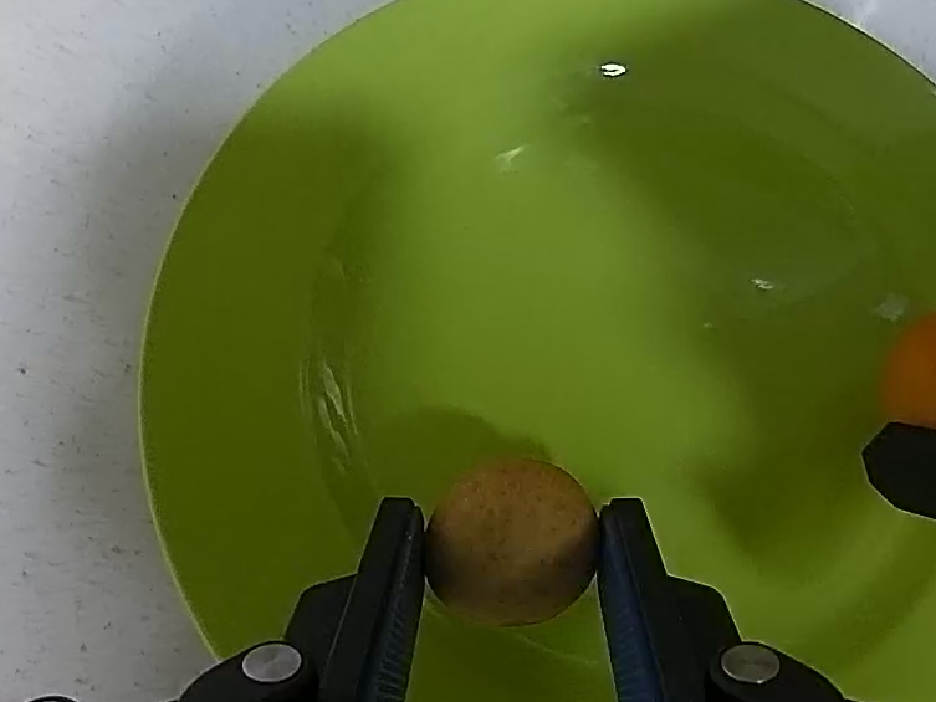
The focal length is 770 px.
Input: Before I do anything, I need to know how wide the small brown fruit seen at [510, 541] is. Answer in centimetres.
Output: 2.6
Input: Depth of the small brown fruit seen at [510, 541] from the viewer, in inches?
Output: 4.4
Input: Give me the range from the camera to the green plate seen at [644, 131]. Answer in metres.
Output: 0.190
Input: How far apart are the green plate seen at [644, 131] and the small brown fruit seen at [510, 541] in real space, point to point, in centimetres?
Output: 12.0
